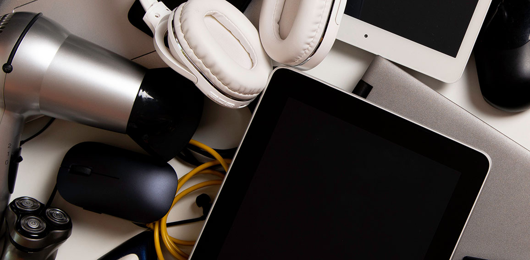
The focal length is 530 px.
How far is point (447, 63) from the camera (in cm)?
47.2
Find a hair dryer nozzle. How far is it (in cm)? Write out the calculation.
Pixel: (165, 113)
Endpoints: (155, 154), (173, 71)
Apparent size = sqrt((173 - 155)**2 + (154 - 71)**2) = 85 px
True size ~ 7.4 cm
Depth = focal length * true size / apparent size = 530 * 7.4 / 85 = 46.1 cm
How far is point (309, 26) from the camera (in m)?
0.395
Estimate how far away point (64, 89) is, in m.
0.428
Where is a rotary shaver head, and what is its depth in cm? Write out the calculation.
Pixel: (36, 225)
Endpoints: (6, 219), (71, 233)
Apparent size = sqrt((71 - 6)**2 + (233 - 219)**2) = 66 px
True size ~ 5.7 cm
Depth = focal length * true size / apparent size = 530 * 5.7 / 66 = 45.8 cm
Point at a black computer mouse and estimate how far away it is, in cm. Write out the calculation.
Pixel: (117, 182)
Endpoints: (58, 169), (174, 196)
Apparent size = sqrt((174 - 58)**2 + (196 - 169)**2) = 119 px
True size ~ 10.4 cm
Depth = focal length * true size / apparent size = 530 * 10.4 / 119 = 46.3 cm
